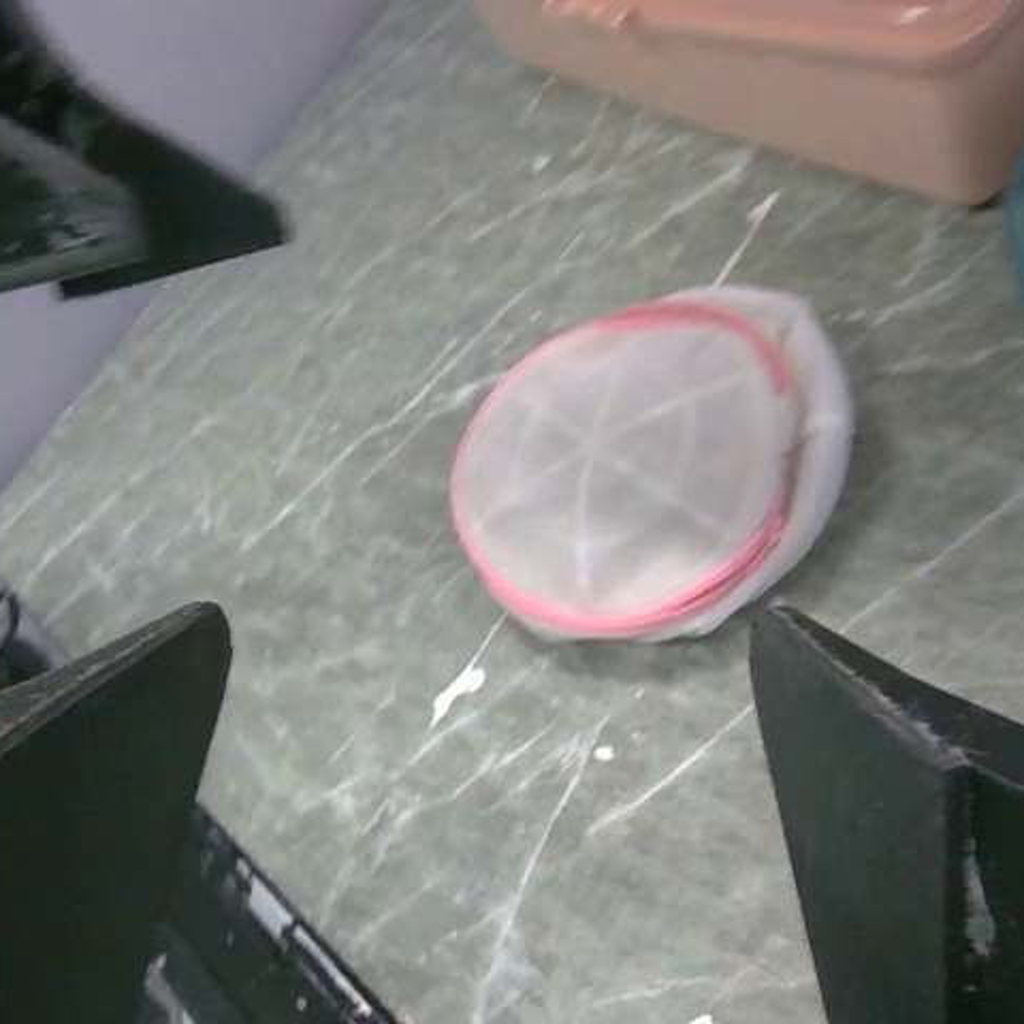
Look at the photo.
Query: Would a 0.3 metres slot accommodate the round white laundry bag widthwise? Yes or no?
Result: yes
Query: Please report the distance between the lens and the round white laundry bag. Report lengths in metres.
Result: 0.379 metres
